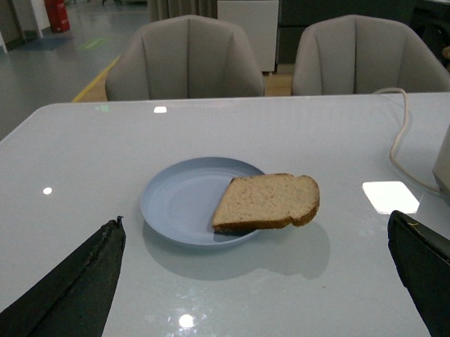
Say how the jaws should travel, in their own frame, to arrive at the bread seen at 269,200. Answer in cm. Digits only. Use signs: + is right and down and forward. 6.0, 21.1, 26.2
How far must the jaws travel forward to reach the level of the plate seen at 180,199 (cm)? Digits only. 31.4
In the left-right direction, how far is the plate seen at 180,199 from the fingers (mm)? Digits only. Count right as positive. -66
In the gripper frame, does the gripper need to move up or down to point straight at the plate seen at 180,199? down
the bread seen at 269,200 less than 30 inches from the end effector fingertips yes
